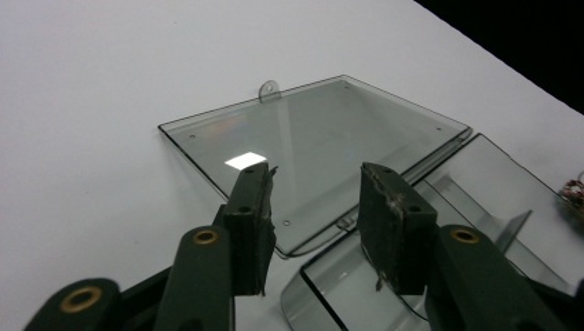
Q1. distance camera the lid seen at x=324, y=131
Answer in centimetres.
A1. 23.7

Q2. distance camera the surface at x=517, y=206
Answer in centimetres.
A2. 21.4

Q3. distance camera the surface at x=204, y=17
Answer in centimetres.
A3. 30.0

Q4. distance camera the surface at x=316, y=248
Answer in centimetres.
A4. 12.5

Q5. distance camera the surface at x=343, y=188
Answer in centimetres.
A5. 19.6

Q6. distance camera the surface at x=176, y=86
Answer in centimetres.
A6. 22.5

